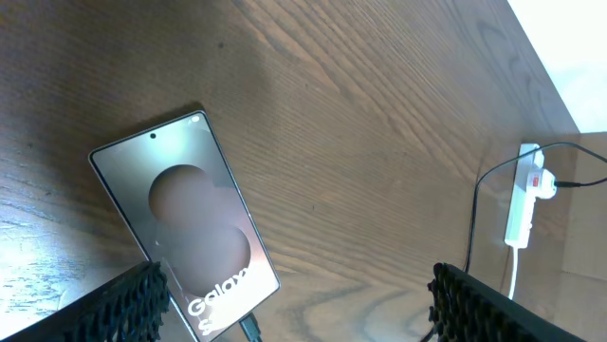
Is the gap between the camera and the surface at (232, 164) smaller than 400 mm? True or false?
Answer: True.
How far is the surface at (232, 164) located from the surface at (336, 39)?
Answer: Somewhere around 166 mm.
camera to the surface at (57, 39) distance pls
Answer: Depth: 176 mm.
